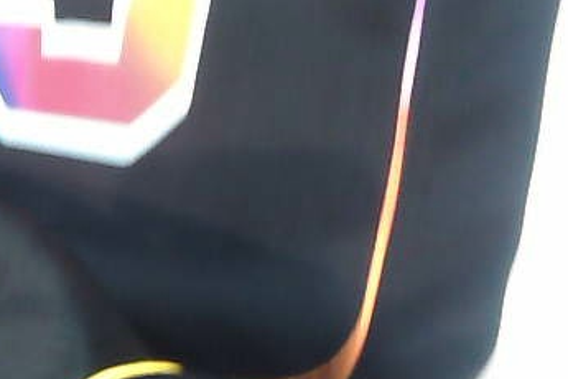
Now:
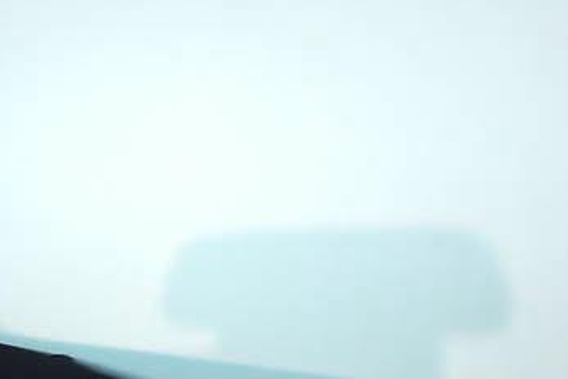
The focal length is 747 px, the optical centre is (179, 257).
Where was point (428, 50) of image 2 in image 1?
out of view
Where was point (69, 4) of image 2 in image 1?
out of view
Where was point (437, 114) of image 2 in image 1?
out of view
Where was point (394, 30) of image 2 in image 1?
out of view
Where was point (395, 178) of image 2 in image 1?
out of view
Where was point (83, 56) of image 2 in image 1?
out of view
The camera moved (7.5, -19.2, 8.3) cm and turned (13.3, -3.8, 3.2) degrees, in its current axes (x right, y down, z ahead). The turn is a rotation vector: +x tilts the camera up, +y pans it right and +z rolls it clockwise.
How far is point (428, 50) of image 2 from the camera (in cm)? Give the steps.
Same point in image 1: out of view, so can't triangulate
Estimated depth ≈ 19.8 cm
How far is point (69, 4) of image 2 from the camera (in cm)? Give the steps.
Same point in image 1: out of view, so can't triangulate
Estimated depth ≈ 27.9 cm
